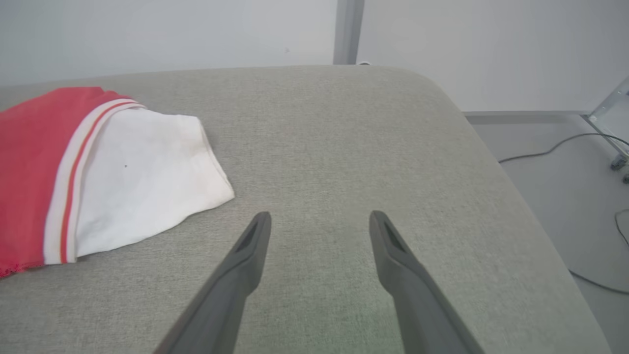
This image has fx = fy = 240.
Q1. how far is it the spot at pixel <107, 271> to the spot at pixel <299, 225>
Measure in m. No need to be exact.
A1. 0.15 m

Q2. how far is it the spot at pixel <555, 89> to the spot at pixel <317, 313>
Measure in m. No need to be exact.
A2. 1.08 m

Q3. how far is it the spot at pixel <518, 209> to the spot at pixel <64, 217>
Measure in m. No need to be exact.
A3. 0.40 m

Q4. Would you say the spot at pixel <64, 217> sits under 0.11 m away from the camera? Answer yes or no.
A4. No

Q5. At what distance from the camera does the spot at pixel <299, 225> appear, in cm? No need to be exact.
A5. 21 cm

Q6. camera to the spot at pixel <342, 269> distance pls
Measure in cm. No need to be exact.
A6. 19 cm

